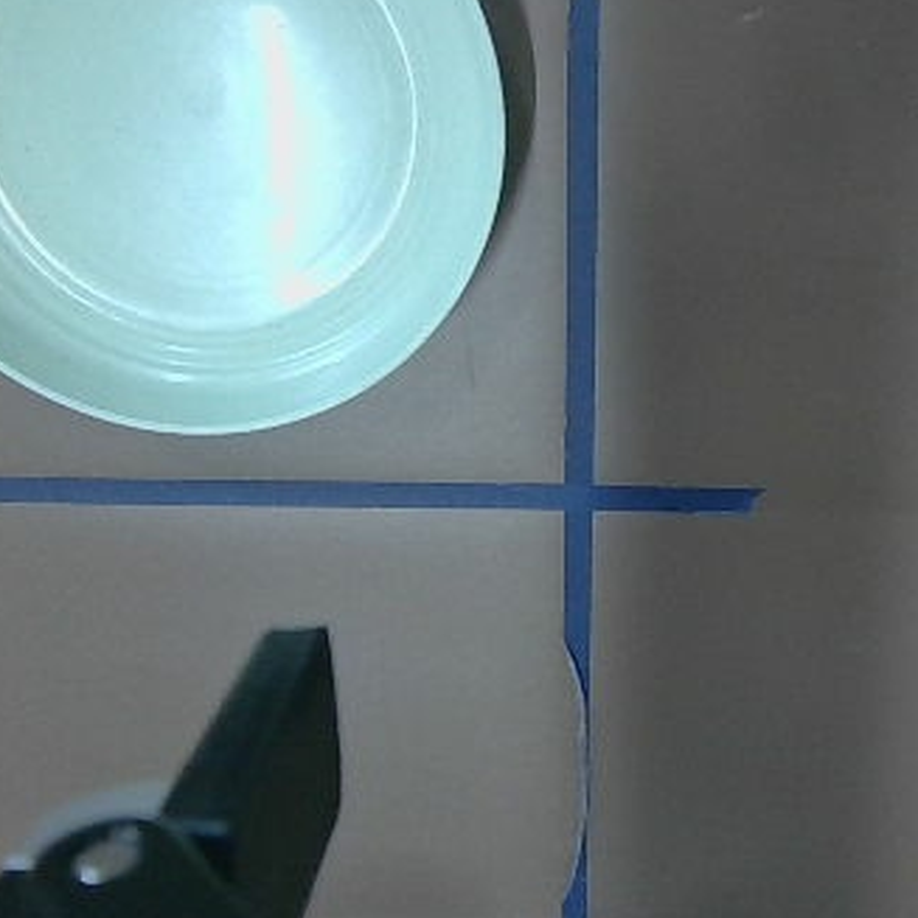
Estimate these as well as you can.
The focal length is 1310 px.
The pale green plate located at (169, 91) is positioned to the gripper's left.
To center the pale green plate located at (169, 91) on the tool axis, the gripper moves 16.0 cm left and 6.2 cm up.
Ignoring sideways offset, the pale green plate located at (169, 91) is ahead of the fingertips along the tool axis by 26.1 cm.
